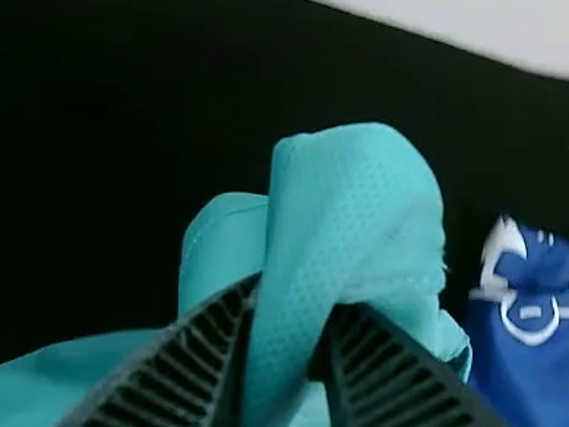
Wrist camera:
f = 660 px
Guess how far point <144, 47> is from the lens. Answer in cm.
40.4 centimetres
Point <284, 369> and point <285, 119>: which one is nearer to the camera?
Point <284, 369>
the depth at point <186, 397>? Answer in cm.
10.1 centimetres
What's the depth of point <322, 22> in this frame? Answer in cm.
42.3 centimetres
Please verify whether the lens is less than 17 centimetres from point <168, 59>.
No
what depth is point <104, 163> at
Answer in cm.
37.5 centimetres
